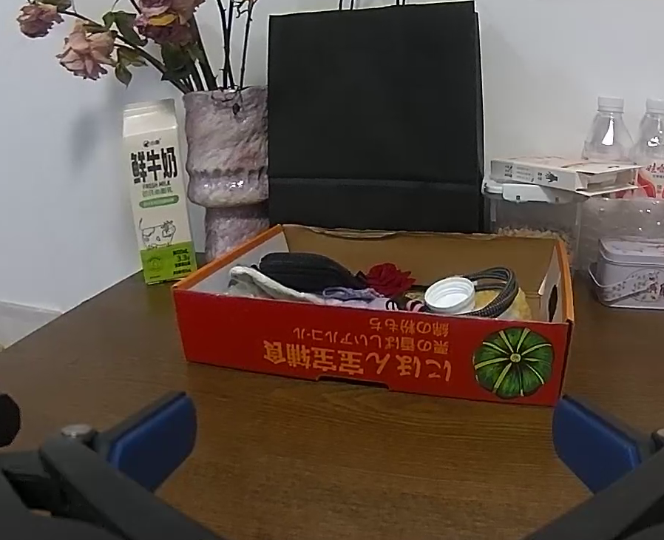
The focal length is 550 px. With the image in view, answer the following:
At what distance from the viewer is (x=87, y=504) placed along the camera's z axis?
2.64 inches

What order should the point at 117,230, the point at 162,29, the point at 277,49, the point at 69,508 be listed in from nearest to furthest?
the point at 69,508, the point at 162,29, the point at 277,49, the point at 117,230

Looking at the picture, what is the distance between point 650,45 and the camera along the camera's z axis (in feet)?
1.820

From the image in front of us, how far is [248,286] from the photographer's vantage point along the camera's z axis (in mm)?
495

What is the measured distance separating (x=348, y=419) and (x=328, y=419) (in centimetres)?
1.5

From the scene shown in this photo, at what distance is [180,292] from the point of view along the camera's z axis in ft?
1.511

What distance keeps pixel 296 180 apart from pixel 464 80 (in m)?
0.230

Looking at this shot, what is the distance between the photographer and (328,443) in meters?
0.366

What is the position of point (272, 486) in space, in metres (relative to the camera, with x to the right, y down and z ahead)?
(-0.039, 0.135, 0.325)

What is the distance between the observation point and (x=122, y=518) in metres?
0.063

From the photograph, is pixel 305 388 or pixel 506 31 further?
pixel 506 31

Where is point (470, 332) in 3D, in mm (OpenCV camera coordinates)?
(98, 44, 379)

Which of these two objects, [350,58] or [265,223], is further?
[265,223]

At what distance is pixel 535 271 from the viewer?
1.871 feet

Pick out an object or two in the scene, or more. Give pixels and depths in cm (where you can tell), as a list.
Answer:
- red cardboard box (367, 352): 41.5 cm
- tin (645, 271): 51.8 cm
- black cable (499, 282)
- white-capped jar (449, 294): 43.9 cm
- red flower (390, 277)
- white cloth (268, 283): 46.1 cm

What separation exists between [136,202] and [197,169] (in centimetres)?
8.9

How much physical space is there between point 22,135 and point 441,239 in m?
0.840

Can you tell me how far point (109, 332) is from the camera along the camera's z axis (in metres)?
0.560
